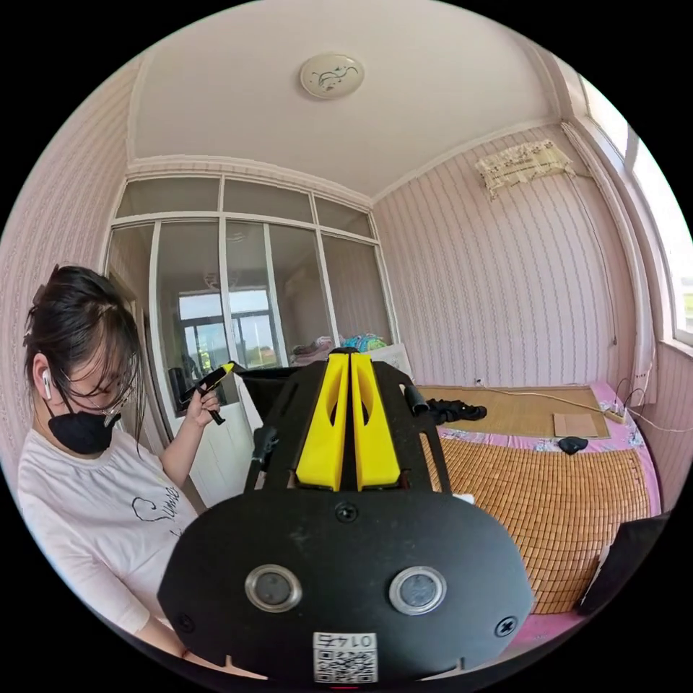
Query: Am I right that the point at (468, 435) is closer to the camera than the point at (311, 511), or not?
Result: Nope
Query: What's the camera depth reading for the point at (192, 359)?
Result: 1.22 m
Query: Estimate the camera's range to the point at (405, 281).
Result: 2.33 m
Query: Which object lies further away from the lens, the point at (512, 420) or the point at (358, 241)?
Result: The point at (358, 241)
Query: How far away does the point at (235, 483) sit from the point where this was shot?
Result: 1.35 m
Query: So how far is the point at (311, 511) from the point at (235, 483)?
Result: 1.92 m
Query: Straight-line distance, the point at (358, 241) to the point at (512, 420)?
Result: 2.45 m
